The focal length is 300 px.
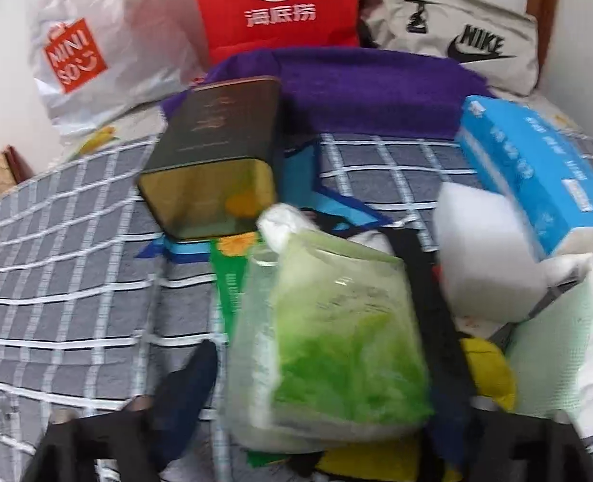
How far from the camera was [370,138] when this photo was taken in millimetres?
246

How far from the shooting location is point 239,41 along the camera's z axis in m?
0.36

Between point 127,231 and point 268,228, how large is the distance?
12.9cm

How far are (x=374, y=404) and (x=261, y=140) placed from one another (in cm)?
13.3

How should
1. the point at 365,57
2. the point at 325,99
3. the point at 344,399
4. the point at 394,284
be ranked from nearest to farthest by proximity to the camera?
the point at 344,399 → the point at 394,284 → the point at 325,99 → the point at 365,57

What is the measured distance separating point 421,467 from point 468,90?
39.9cm

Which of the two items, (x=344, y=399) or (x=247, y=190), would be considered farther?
(x=247, y=190)

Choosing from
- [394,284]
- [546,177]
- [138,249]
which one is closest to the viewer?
[394,284]

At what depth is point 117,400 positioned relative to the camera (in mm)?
115

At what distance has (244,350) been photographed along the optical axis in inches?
4.08

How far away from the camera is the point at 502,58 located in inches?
12.82

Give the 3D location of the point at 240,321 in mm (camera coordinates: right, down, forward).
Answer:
(-24, 33, 118)

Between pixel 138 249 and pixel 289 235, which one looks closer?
pixel 289 235

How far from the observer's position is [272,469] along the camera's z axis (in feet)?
0.33

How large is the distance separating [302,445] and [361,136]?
0.790 feet

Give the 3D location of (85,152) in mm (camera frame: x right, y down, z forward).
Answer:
(-282, -125, 305)

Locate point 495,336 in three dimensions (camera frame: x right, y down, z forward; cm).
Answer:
(10.5, 4.8, 12.3)

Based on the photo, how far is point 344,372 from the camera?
0.265 ft

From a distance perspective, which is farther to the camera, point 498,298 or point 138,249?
point 138,249

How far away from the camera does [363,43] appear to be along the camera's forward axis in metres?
0.42

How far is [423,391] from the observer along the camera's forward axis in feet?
0.26

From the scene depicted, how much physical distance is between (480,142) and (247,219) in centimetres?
19.3

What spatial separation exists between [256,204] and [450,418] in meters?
0.14
